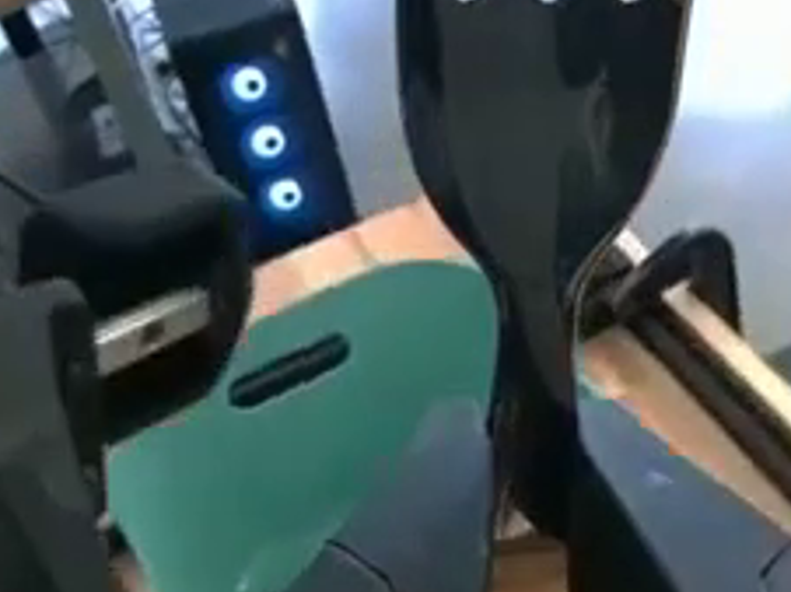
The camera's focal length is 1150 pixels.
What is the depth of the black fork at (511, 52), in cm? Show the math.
Actual size ≈ 2.5 cm
Opposite edges: (402, 27), (678, 91)
Size in the image = √((678 - 402)² + (91 - 27)²) = 283 px
Distance from the camera = focal length · actual size / size in the image = 1150 · 2.5 / 283 = 10.2 cm
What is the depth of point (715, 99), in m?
2.38
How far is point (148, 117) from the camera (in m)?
1.74
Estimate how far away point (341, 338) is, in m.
0.53
